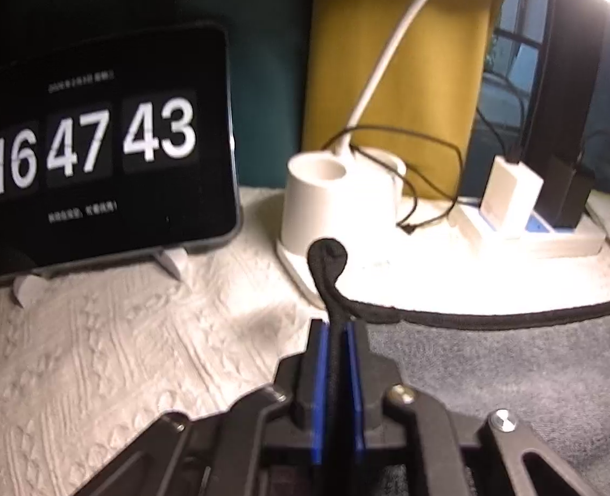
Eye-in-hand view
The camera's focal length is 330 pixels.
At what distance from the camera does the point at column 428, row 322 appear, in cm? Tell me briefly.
Roughly 13.7 cm from the viewpoint.

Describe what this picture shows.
A black gripper holds the dark edging of a grey cloth over a white-covered table, with a clock display, a white holder and a power strip behind it.

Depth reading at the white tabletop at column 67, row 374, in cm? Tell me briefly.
15.0 cm, roughly.

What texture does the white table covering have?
A raised, knit-like pattern

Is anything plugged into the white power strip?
Yes, a white plug-in adapter and a black one are on it.

